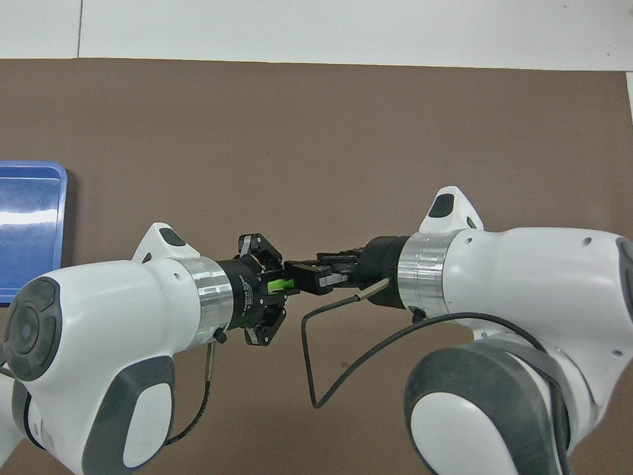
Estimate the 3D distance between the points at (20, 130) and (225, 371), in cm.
62.4
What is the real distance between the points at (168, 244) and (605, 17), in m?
1.081
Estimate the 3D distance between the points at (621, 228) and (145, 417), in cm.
97.2
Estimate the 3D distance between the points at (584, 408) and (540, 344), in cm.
4.9
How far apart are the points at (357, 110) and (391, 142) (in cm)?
9.8
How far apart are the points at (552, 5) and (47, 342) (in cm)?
115.6
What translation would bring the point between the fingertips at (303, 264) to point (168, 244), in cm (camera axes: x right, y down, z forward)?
-14.5, -2.8, -15.1
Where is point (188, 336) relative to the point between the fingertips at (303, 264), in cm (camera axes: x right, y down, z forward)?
-11.7, 5.1, -20.1
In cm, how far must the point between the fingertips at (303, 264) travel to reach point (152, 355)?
27.8
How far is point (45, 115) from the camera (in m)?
0.909
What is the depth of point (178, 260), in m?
0.417
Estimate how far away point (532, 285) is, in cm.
33.2
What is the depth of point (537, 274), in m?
0.330
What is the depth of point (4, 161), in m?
0.879
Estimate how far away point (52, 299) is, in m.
0.310
